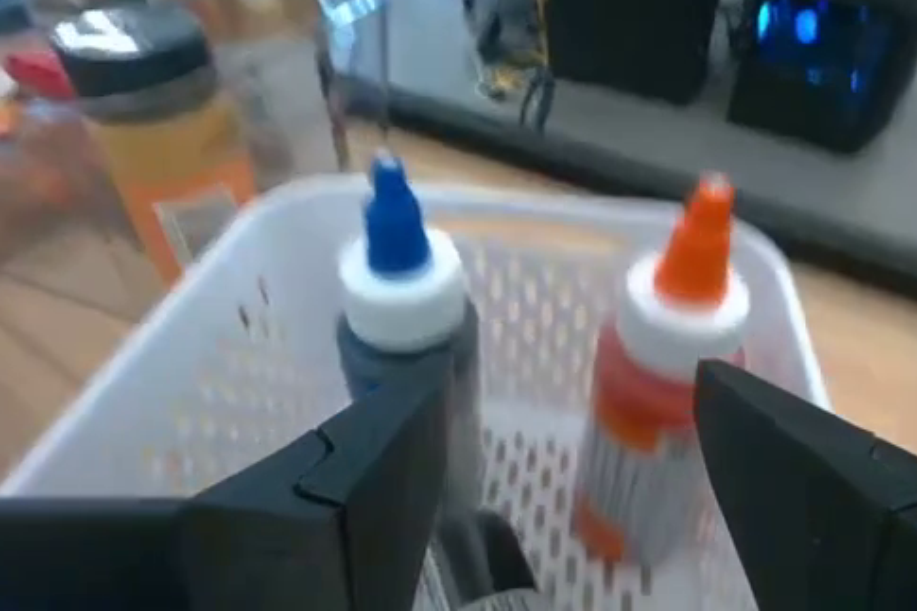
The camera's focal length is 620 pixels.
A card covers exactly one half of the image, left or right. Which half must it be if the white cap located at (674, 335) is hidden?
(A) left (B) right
B
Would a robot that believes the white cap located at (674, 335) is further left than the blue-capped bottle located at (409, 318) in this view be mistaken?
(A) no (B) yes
B
